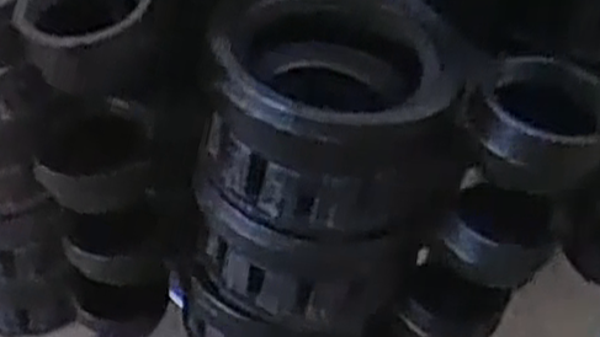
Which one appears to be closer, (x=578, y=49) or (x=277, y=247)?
(x=277, y=247)

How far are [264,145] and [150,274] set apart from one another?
22.8 cm

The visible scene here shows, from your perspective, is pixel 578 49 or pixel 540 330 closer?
pixel 578 49

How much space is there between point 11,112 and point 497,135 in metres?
0.28

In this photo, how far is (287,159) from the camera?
0.52 metres

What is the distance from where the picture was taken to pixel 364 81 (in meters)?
0.59

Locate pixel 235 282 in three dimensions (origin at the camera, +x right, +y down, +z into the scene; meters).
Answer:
(-0.042, 0.074, 0.615)

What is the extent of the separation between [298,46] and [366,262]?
0.14 m

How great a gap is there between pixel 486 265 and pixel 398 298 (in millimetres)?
59

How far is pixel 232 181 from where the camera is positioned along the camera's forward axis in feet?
1.78

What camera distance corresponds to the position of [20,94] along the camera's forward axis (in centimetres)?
56.4

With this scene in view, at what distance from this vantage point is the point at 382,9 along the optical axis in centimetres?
58.7

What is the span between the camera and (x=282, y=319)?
60.8 centimetres

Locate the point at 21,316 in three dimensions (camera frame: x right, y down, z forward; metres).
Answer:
(-0.229, 0.123, 0.767)

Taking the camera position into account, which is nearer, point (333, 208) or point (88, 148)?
point (333, 208)

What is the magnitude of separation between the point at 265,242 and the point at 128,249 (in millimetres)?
145

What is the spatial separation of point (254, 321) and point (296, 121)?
185 mm

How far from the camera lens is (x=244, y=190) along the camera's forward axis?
542 mm

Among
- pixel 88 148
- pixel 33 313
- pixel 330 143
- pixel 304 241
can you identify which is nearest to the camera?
pixel 330 143

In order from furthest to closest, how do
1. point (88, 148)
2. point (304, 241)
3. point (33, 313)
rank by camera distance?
1. point (33, 313)
2. point (88, 148)
3. point (304, 241)

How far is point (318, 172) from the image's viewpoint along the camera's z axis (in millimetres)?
519

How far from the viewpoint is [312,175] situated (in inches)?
20.50

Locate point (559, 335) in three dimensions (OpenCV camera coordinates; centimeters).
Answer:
(21.5, 13.8, 79.9)
